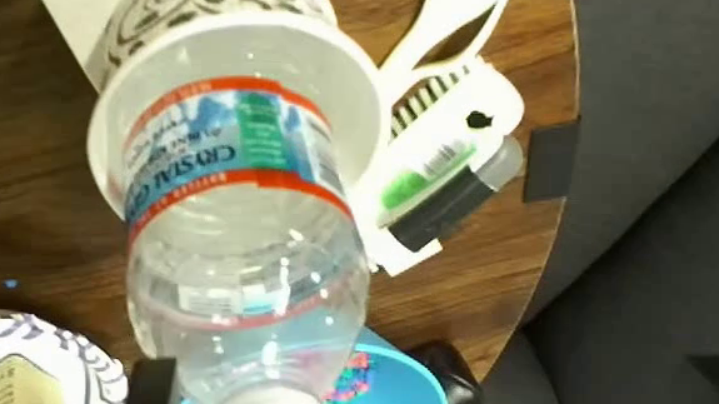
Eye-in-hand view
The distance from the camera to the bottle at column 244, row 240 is 0.218 meters.
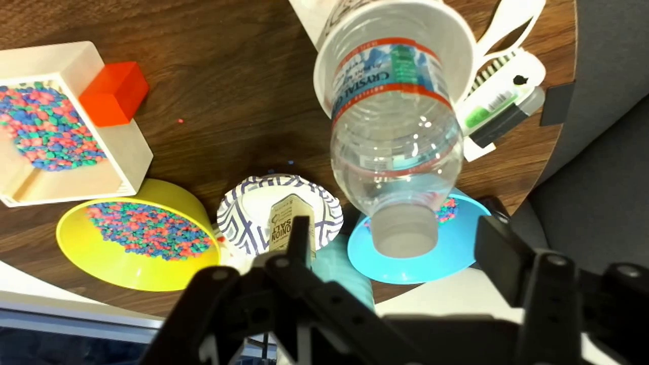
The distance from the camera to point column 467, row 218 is 0.479 meters.
